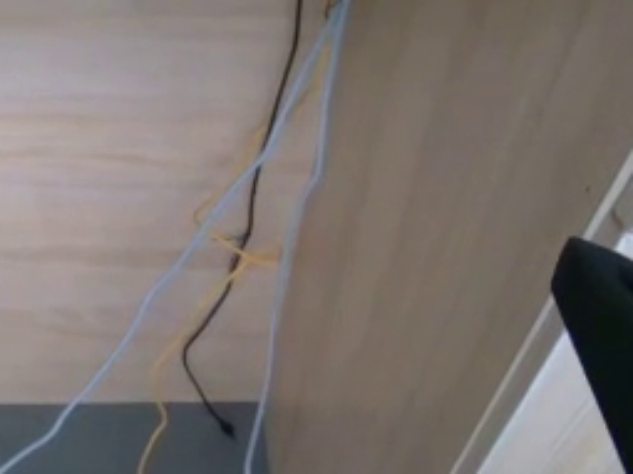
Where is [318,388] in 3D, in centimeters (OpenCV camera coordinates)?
(0.3, 17.5, 94.8)

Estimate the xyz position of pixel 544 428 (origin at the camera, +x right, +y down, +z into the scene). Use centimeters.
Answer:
(13.3, 11.4, 50.6)

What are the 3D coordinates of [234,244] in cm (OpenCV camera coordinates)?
(-10.5, 1.2, 106.6)

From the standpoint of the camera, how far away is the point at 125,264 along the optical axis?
3.504 feet

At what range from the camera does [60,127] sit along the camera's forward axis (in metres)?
0.922

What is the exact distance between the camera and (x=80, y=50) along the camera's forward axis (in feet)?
2.838

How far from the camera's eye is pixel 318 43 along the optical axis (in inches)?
33.70

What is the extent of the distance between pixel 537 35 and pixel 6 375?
37.47 inches

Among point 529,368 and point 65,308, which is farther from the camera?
point 65,308

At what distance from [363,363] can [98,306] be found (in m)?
0.474

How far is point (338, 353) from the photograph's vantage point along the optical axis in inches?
34.15

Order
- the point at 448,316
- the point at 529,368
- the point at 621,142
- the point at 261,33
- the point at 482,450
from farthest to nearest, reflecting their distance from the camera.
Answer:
1. the point at 261,33
2. the point at 448,316
3. the point at 482,450
4. the point at 529,368
5. the point at 621,142

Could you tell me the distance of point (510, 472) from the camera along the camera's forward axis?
1.770 feet

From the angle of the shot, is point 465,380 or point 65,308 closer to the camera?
point 465,380

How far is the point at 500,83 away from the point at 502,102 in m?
0.015

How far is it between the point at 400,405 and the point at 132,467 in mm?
634

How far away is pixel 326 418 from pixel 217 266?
11.17 inches

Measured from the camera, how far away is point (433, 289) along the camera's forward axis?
2.045 feet

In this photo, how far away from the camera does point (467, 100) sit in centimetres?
58.4

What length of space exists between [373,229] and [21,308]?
1.870 ft

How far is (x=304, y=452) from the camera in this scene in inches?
39.86

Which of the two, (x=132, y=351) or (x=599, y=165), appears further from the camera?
(x=132, y=351)

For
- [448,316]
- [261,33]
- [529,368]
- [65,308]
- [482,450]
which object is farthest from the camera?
[65,308]
